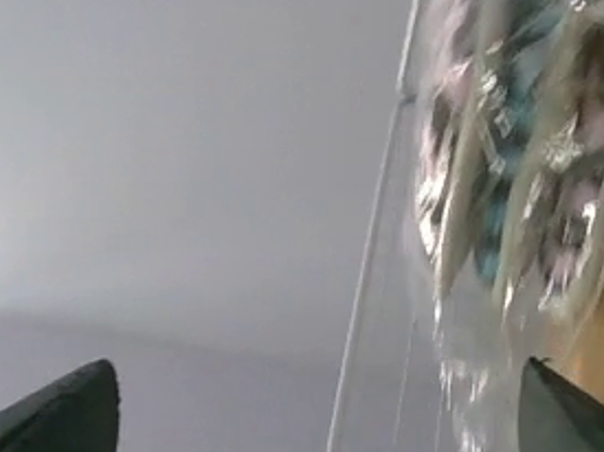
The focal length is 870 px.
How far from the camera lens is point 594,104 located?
0.661 ft

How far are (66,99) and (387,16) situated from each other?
0.238 meters

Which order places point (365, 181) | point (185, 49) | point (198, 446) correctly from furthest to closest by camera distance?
point (198, 446) > point (365, 181) > point (185, 49)

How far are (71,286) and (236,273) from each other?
0.167 metres

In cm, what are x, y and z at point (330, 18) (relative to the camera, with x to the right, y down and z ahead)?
(1.8, -12.4, 52.7)

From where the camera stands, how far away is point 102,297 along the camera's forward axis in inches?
32.01

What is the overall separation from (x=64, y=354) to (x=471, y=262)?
68.2 centimetres

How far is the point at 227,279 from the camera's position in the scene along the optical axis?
0.759 meters

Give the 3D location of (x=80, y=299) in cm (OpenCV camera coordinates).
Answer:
(-20.9, 7.0, 82.2)

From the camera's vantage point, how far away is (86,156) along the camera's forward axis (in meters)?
0.661

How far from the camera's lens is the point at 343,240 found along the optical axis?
0.691 metres

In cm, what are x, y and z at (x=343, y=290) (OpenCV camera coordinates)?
(3.6, 5.6, 74.4)

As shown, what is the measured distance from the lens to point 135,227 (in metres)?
0.720

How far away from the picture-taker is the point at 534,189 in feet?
0.693

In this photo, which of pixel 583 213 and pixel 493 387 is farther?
pixel 493 387

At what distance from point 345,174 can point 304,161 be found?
0.032m

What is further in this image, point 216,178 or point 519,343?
point 216,178

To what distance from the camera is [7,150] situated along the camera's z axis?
0.669 metres

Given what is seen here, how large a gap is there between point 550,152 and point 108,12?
1.336 ft

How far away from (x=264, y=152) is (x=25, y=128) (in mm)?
178

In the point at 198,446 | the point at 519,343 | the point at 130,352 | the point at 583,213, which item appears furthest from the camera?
the point at 130,352

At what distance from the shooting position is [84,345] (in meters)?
0.849

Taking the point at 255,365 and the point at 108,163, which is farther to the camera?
the point at 255,365
